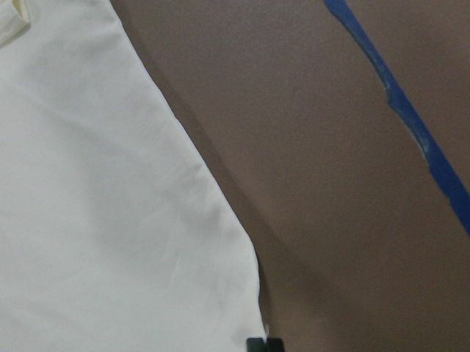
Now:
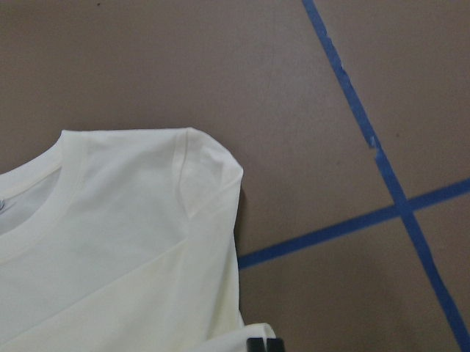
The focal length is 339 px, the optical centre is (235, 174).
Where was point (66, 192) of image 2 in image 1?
out of view
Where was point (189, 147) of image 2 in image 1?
out of view
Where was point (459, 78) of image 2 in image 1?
out of view
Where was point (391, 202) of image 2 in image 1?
out of view
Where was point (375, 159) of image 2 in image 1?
out of view
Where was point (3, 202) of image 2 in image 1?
out of view
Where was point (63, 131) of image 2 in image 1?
out of view
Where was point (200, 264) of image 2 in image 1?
out of view
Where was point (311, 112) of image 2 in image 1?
out of view
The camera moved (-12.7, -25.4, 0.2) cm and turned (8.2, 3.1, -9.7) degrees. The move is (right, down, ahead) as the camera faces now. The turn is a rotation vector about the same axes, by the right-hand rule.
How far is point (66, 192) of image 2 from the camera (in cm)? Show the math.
Same point in image 1: out of view, so can't triangulate
Depth ≈ 32.9 cm
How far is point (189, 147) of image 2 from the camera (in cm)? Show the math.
Same point in image 1: out of view, so can't triangulate
Depth ≈ 31.5 cm
